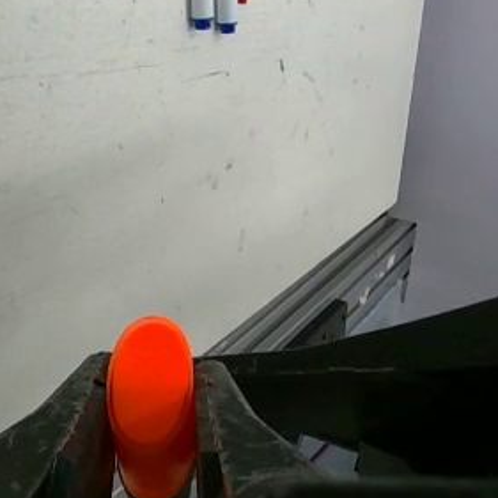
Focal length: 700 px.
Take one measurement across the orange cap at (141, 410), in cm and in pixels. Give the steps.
Real span ≈ 1.3 cm
Opposite edges: (109, 411), (194, 409)
Apparent span = √((194 − 109)² + (411 − 409)²) = 85 px
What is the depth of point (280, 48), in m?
0.39
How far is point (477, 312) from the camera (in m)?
0.16
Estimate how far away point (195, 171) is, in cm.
34.8
